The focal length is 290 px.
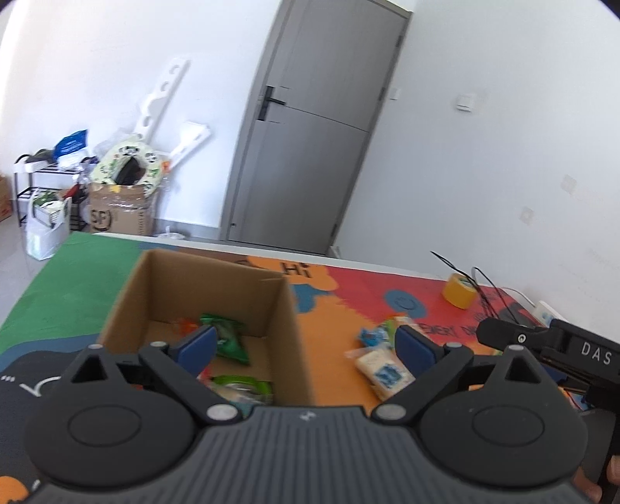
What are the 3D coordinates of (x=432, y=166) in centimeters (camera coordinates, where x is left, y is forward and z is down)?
(-61.9, 128.2, -45.8)

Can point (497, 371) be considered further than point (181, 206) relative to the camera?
No

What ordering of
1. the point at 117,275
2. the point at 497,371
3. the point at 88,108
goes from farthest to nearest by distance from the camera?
the point at 88,108, the point at 117,275, the point at 497,371

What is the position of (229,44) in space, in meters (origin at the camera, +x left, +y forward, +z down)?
(0.470, 1.357, -1.310)

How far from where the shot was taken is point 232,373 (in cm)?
28.2

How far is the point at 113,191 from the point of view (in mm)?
1323

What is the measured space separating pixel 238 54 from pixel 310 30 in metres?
0.486

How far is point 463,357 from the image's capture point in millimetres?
83

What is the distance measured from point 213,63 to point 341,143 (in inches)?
40.02

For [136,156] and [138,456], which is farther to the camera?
[136,156]

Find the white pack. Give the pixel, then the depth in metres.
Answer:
[384,372], 0.321 metres

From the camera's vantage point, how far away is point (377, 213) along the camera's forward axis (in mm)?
1717

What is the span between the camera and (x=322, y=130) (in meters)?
1.799

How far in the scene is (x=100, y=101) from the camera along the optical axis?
50.83 inches

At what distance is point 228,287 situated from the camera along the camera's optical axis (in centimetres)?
30.2

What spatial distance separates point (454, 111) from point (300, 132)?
0.999 m

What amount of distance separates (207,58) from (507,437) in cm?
194.4

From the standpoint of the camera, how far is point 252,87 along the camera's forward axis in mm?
1541
